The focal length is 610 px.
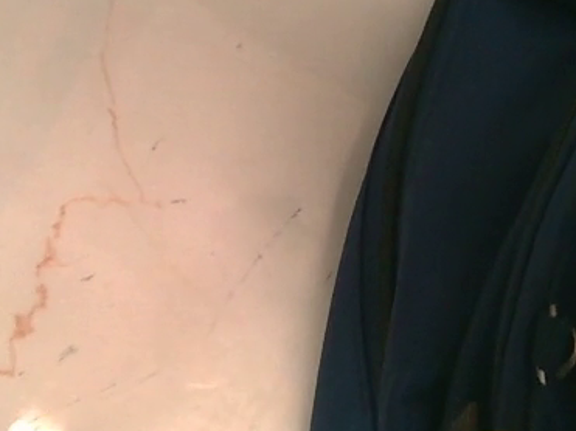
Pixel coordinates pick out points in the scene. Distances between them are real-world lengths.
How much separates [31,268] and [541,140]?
0.158 metres

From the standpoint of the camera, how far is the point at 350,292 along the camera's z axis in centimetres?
18.7

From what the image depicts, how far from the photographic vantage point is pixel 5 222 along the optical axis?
0.628 feet

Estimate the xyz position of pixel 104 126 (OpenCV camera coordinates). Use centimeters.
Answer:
(-5.9, -2.8, 19.3)

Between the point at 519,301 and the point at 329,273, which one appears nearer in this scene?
the point at 519,301

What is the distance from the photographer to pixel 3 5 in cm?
19.3

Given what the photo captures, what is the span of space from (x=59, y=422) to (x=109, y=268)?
5.2cm

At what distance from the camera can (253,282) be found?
19.5cm

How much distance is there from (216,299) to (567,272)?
4.03 inches

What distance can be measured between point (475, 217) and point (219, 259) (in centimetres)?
7.9

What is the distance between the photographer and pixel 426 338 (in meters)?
0.162

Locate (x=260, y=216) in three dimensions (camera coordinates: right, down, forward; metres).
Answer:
(-0.009, 0.000, 0.195)

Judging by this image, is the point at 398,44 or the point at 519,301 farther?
the point at 398,44

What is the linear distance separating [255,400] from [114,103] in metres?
0.106

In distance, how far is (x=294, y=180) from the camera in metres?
0.196

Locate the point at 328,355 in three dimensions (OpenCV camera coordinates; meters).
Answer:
(0.012, 0.044, 0.188)

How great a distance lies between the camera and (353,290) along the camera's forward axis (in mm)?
186

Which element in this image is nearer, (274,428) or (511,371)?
(511,371)

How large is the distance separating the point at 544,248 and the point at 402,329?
4.2cm

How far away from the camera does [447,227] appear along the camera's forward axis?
169 millimetres

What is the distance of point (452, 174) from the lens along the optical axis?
17.1cm
